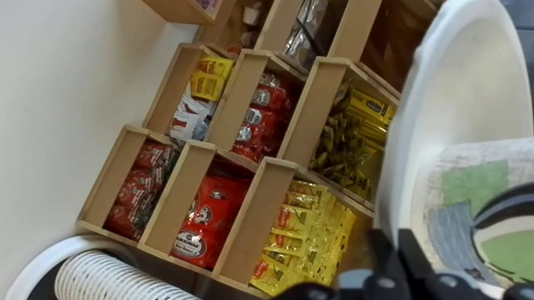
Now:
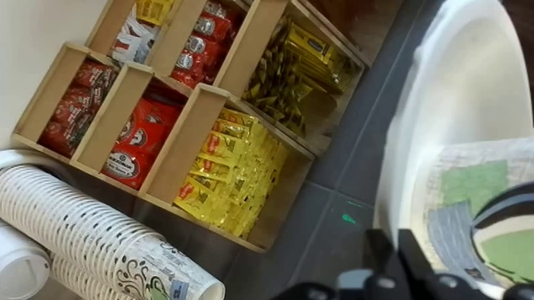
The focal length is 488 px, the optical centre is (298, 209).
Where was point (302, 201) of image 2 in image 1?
hidden
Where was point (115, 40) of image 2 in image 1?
[172, 118]
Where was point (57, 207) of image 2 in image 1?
[128, 294]
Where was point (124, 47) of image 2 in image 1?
[181, 125]
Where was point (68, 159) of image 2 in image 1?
[135, 243]
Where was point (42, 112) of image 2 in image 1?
[105, 196]
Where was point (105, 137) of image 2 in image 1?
[171, 217]
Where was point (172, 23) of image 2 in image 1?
[229, 98]
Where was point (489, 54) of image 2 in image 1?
moved
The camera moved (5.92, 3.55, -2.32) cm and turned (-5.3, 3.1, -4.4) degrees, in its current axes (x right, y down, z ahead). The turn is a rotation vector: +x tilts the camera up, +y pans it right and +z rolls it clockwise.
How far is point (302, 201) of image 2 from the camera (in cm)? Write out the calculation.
Same point in image 1: hidden, so can't triangulate
Estimated depth: about 77.1 cm
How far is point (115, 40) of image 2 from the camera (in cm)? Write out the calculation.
Same point in image 1: (172, 118)
Lens distortion: small
Corrected for the turn = (172, 118) rotated by (5.3, -3.1, 4.4) degrees = (150, 58)
Parallax in x = 150 - 115 = 35 px
Pixels from centre = 150 - 298 = -148 px
Depth = (focal length * move right - pixels from centre * move ahead) / parallax = (488 * 5.92 - (-148) * (-2.32)) / 35 = (2888.96 - 343.36) / 35 = 2545.6 / 35 = 72.7 cm
